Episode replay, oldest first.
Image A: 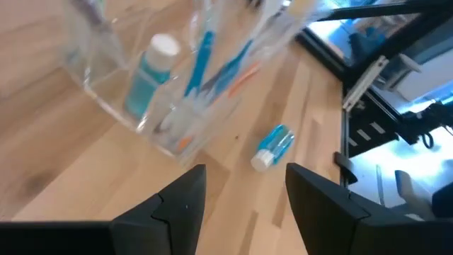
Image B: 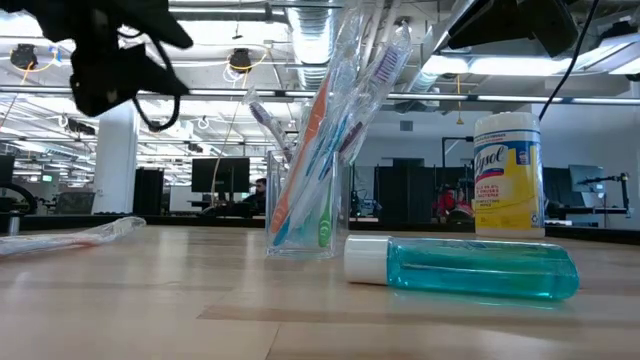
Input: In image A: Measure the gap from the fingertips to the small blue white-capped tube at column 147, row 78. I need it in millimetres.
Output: 141 millimeters
